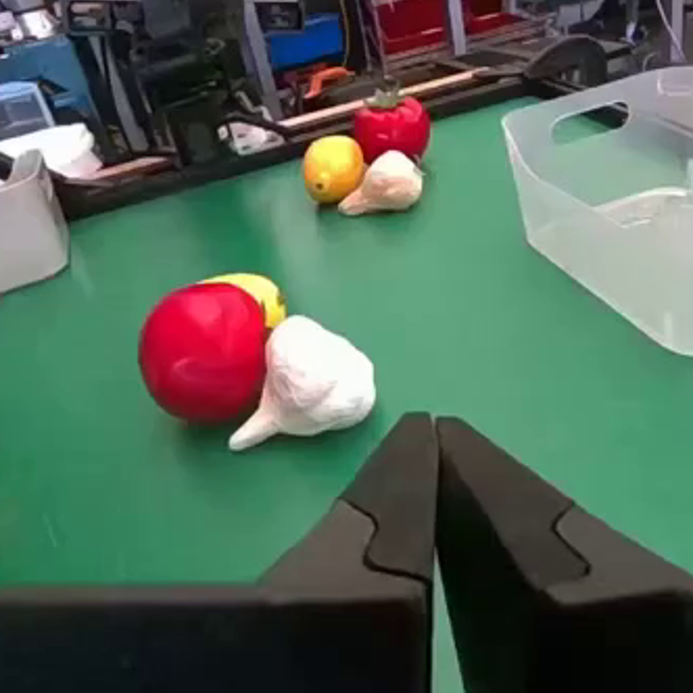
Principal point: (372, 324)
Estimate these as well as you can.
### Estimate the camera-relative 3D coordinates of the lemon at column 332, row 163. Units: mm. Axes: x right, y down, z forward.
-34, -134, 554

